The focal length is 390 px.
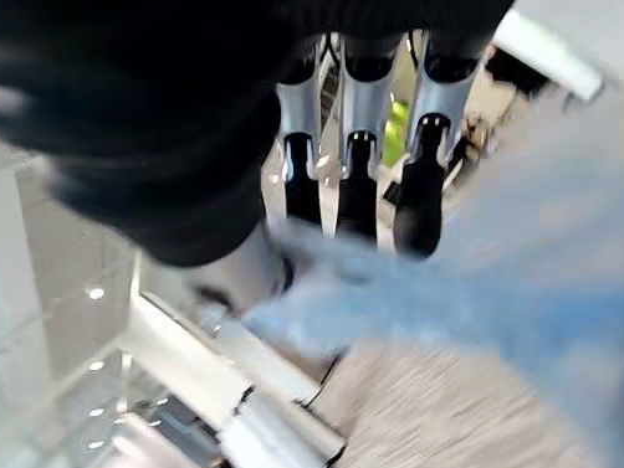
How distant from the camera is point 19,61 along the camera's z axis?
0.079m

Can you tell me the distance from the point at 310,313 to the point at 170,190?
0.105m

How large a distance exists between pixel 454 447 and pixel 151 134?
1838 millimetres

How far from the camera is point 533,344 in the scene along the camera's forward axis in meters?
0.189

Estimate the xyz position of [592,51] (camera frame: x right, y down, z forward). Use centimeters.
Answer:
(89.6, -58.6, 131.3)

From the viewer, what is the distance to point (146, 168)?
0.334 ft

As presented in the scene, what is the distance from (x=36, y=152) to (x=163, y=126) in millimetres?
59

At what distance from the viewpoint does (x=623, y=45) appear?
127.3 cm

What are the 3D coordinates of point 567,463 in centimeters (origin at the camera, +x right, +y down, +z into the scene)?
(70.2, 63.4, 111.1)

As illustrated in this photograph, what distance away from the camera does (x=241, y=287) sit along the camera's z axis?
0.176 m

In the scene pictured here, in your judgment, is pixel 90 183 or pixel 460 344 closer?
pixel 90 183

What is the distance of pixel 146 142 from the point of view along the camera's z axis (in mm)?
94

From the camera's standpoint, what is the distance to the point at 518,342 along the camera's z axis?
18.6cm

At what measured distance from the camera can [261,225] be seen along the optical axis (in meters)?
0.161

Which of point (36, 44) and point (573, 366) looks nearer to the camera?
point (36, 44)

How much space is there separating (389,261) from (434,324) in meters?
0.035

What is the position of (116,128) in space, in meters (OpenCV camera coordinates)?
(-0.044, -0.024, 0.085)

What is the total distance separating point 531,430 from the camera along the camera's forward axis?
4.326 ft

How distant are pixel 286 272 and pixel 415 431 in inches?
80.11

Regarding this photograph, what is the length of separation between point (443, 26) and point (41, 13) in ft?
0.246

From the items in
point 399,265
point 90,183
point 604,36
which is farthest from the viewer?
point 604,36

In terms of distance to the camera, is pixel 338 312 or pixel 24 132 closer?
pixel 24 132

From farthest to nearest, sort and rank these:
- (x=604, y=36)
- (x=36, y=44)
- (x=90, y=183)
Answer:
(x=604, y=36)
(x=90, y=183)
(x=36, y=44)
